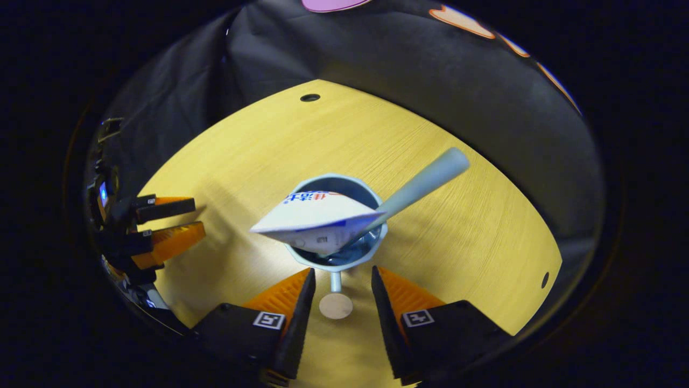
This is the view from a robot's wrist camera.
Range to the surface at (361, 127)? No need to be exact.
31cm.

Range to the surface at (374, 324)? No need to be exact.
15cm.

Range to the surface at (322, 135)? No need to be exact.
31cm.

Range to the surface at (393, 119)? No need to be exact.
32cm.

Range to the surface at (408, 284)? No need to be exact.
10cm.

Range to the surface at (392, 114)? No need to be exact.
33cm.

